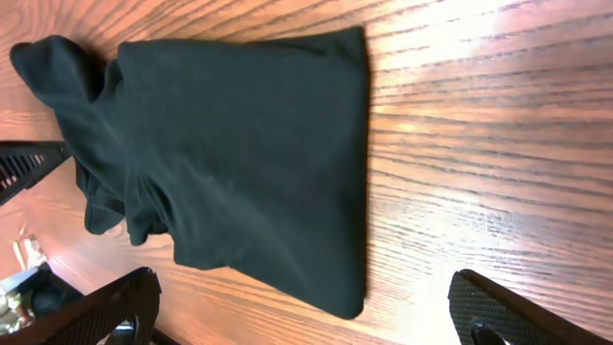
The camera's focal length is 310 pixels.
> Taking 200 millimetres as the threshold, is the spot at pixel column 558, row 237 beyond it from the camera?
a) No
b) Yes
a)
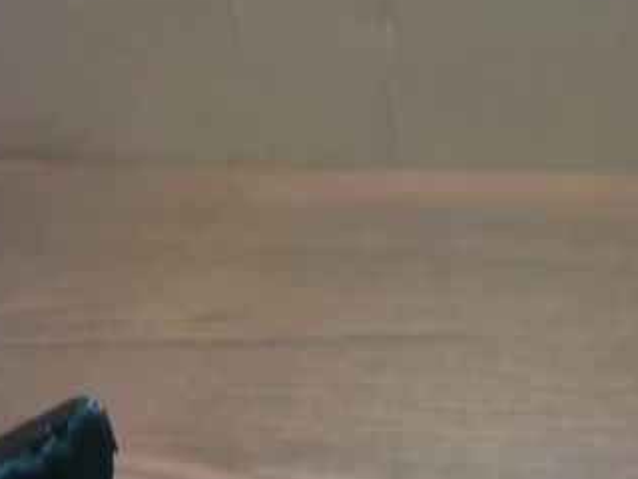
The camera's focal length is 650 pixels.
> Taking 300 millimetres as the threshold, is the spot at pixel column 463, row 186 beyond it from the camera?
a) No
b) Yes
b)
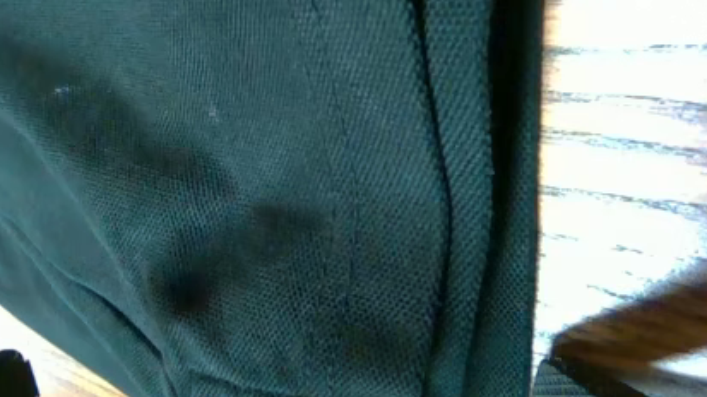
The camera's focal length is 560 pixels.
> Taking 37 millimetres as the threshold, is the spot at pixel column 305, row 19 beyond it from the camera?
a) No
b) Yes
b)
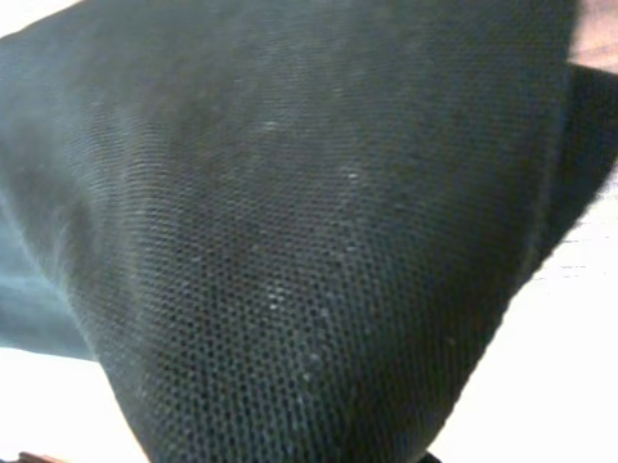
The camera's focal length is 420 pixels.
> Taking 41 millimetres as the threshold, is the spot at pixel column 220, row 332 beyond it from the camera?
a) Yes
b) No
a)
